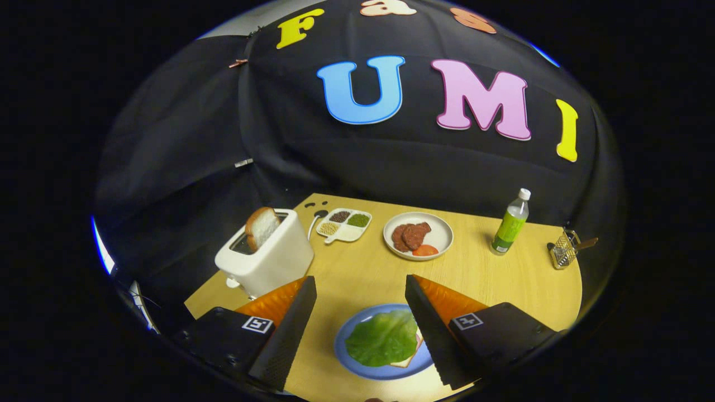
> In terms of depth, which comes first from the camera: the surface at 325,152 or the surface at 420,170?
The surface at 420,170
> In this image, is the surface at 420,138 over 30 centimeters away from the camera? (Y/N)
Y
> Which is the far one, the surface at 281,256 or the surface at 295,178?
The surface at 295,178
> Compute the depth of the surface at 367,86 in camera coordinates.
49.7 centimeters
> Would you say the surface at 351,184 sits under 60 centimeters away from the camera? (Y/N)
N
